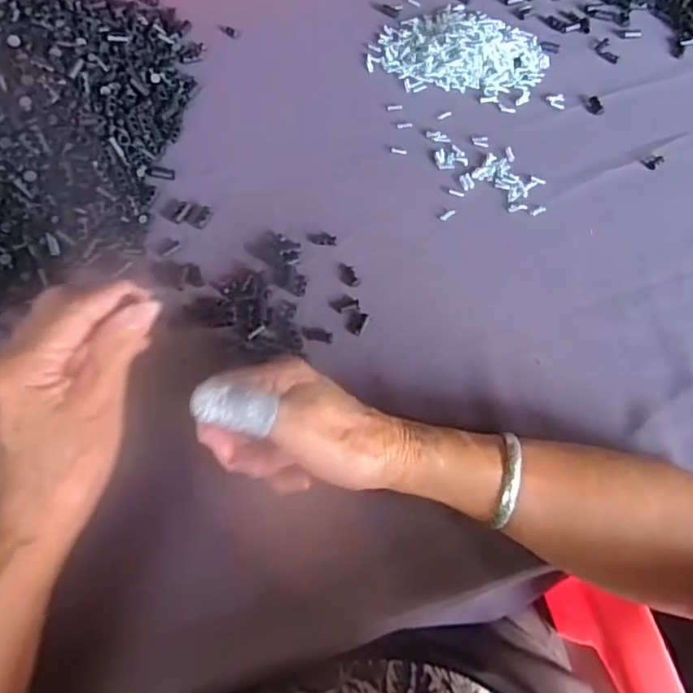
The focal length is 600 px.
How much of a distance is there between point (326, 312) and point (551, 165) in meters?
0.245

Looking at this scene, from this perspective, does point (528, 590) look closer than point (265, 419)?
No

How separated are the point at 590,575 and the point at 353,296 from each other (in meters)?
0.233

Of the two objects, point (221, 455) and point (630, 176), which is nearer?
point (221, 455)

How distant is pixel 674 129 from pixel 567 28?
16.1 centimetres

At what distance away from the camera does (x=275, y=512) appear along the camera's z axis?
1.365 ft

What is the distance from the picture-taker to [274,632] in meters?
0.401

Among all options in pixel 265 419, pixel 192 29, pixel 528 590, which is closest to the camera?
pixel 265 419

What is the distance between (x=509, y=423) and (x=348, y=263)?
0.549 ft

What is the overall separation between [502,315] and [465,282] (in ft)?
0.124

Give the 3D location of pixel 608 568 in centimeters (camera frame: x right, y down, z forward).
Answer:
(14.8, 12.0, 35.5)

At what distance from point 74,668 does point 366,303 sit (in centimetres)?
26.9

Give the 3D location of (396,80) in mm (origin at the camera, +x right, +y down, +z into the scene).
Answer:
(49, -260, 543)

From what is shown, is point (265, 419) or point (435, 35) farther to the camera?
point (435, 35)

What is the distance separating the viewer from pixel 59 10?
1.628ft

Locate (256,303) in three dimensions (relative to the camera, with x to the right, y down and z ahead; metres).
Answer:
(-0.066, -0.035, 0.454)

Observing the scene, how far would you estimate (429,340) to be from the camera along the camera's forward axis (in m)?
0.443

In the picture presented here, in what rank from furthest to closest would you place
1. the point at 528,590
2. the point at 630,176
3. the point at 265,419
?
the point at 630,176, the point at 528,590, the point at 265,419

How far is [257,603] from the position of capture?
404 millimetres

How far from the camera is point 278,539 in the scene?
0.413m

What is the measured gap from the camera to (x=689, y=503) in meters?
0.349

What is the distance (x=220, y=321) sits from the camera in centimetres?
44.7

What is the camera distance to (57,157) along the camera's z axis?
0.455m
